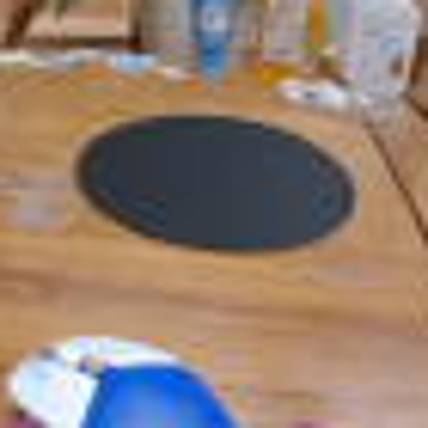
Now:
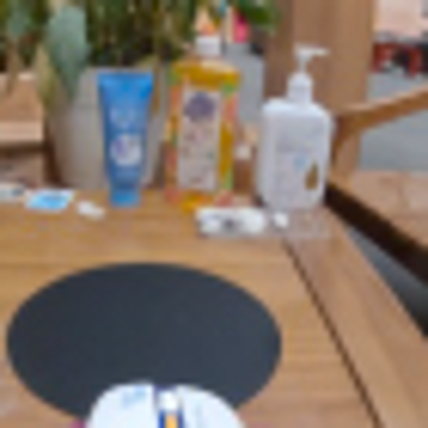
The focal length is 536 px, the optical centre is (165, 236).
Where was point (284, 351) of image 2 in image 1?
[357, 205]
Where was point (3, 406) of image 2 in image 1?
[64, 218]
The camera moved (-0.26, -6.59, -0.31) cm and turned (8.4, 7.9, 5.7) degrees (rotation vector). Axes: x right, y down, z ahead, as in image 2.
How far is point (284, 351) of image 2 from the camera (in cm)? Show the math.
Same point in image 1: (357, 205)
Lens distortion: too large to triangulate
Depth by eye: about 40.2 cm
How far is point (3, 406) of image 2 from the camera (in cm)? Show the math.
Same point in image 1: (64, 218)
Lens distortion: too large to triangulate
Depth by eye: about 33.2 cm
